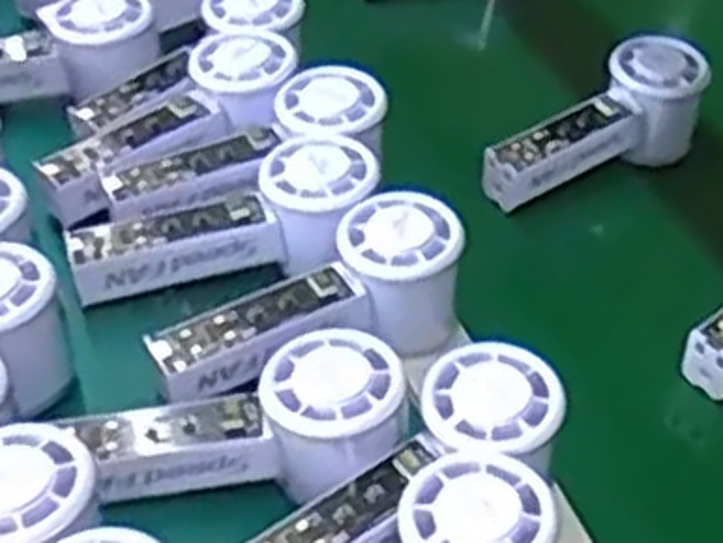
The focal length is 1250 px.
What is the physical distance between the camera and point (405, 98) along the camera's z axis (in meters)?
0.983

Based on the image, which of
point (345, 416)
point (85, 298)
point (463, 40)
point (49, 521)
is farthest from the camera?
point (463, 40)

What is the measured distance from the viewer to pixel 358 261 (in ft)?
1.884

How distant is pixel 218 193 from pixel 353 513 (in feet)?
0.700

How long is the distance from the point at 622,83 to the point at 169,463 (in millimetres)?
366

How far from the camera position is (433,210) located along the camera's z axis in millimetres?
588

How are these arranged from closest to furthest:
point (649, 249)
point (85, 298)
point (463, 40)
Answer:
point (85, 298)
point (649, 249)
point (463, 40)

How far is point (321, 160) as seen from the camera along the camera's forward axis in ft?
2.004

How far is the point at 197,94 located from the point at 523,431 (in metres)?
0.285

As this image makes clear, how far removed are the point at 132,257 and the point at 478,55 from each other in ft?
1.494

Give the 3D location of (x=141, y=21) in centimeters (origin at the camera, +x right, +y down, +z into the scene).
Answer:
(-12.3, -14.0, 70.8)

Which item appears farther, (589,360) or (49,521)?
(589,360)

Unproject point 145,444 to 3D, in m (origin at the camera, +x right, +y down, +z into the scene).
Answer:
(-0.086, 0.069, 0.509)

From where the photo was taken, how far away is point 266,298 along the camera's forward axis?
567mm

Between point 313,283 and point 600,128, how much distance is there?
228 mm

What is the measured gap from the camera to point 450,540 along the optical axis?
0.447 meters

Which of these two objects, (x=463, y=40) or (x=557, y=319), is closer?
(x=557, y=319)

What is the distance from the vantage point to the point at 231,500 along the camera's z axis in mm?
518

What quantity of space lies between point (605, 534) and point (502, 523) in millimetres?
391

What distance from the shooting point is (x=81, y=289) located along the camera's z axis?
1.953 ft

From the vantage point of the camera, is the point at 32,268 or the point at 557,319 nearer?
the point at 32,268

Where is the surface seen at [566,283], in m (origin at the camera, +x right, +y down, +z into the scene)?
(0.131, 0.008, 0.793)

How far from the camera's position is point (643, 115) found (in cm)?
72.0
